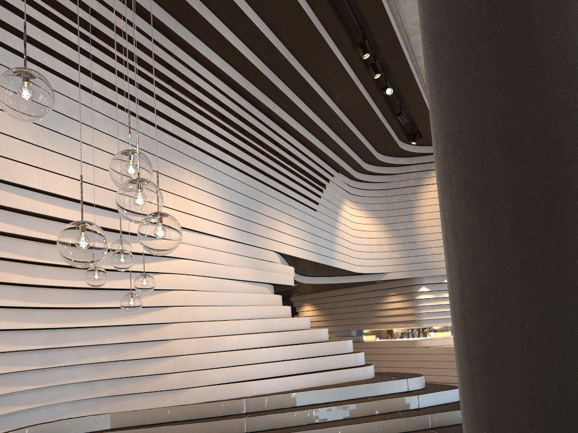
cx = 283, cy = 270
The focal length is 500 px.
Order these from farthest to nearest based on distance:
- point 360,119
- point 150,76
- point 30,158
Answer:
point 360,119
point 150,76
point 30,158

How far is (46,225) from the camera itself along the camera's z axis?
4130 millimetres

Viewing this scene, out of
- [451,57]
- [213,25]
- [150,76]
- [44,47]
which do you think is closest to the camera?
[451,57]

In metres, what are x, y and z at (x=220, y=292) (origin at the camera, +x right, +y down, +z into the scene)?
(-0.77, 0.27, 6.15)

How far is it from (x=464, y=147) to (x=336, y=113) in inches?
359

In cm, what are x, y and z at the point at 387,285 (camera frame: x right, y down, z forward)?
(282, 41, 1345)

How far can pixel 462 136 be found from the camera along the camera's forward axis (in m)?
0.69

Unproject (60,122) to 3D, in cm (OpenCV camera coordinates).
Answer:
(-189, -125, 422)

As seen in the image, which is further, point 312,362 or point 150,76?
point 312,362

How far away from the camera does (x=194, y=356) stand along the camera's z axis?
553 centimetres

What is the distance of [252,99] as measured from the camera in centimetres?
775

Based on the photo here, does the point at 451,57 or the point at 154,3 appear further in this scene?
the point at 154,3

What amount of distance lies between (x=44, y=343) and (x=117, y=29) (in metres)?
3.28

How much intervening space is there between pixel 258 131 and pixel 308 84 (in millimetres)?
1123

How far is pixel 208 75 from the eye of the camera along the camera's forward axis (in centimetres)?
670

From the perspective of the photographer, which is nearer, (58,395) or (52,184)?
(52,184)

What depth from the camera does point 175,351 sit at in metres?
5.43

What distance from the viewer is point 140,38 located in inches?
214

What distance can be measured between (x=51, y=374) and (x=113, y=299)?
0.90 metres

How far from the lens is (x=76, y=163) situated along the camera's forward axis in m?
4.33

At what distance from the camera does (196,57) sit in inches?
254

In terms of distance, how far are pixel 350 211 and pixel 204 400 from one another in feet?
25.5

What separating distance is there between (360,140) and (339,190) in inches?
52.4
